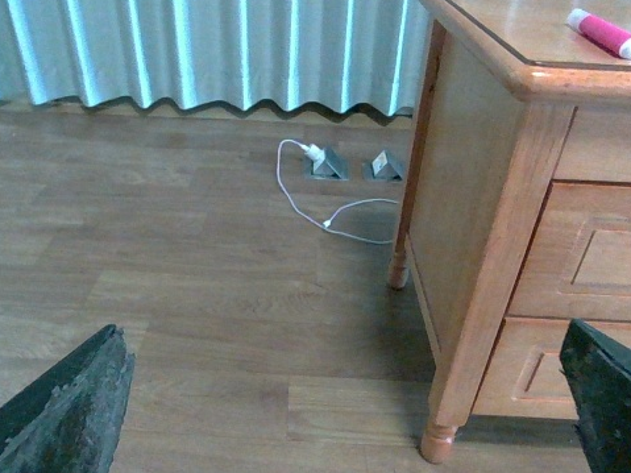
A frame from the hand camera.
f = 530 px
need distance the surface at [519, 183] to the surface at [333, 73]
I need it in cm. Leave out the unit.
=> 121.9
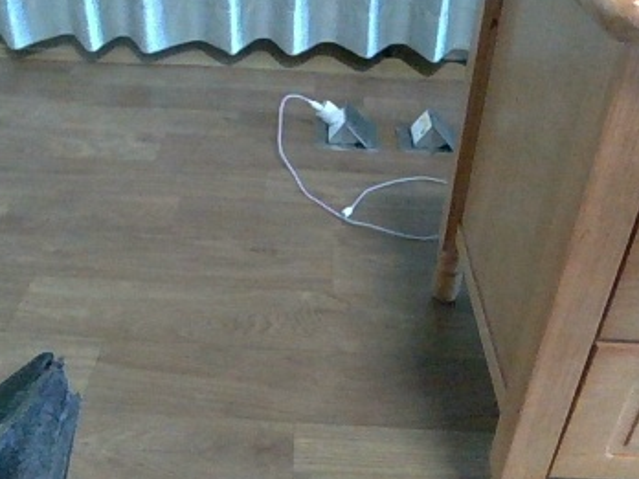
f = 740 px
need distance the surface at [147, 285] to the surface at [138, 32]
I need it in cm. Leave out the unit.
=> 81.7
